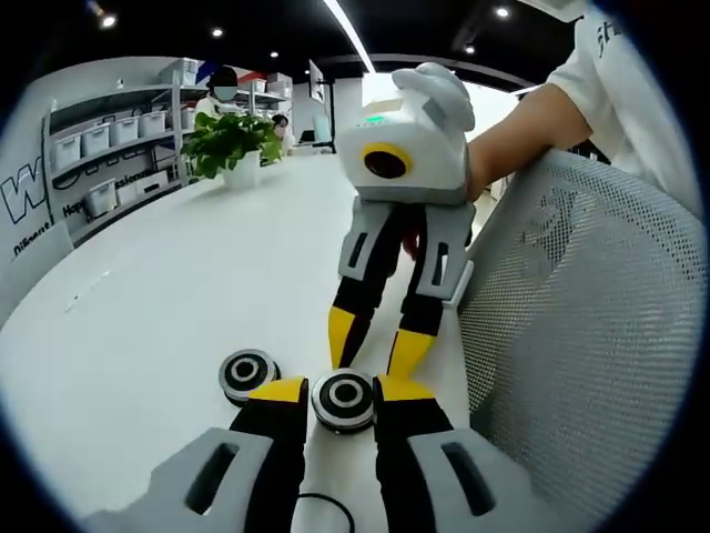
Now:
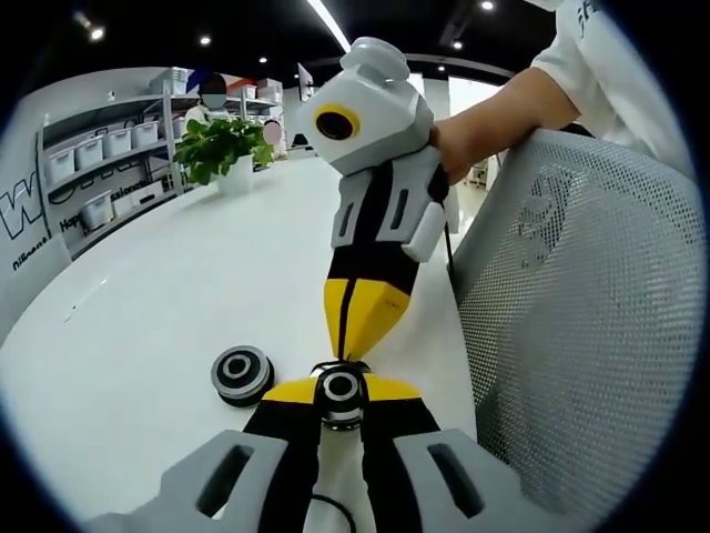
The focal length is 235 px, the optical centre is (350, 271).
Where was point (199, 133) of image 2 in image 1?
[207, 126]
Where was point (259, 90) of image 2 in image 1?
[268, 84]
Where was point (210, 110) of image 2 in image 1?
[220, 102]
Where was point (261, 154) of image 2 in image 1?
[269, 150]
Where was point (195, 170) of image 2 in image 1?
[202, 163]
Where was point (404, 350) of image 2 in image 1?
hidden
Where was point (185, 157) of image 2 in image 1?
[192, 149]
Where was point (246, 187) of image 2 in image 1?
[253, 182]
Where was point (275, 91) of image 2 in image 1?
[285, 86]
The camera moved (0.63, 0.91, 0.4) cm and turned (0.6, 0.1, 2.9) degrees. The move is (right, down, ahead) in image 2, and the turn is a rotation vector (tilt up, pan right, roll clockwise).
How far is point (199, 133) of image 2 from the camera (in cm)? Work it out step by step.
In image 1: (207, 126)
Lens distortion: too large to triangulate
Estimated depth ≈ 58.0 cm
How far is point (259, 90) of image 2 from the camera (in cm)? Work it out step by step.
In image 1: (268, 84)
Lens distortion: too large to triangulate
Estimated depth ≈ 303.0 cm
